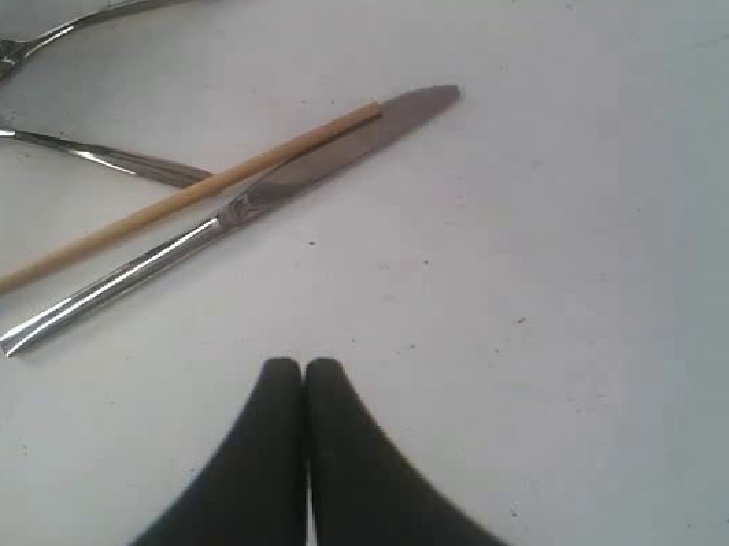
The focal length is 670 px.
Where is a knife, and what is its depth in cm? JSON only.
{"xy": [404, 112], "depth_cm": 26.7}
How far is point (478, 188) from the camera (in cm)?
25.8
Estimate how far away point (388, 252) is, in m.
0.260
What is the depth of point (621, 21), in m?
0.260
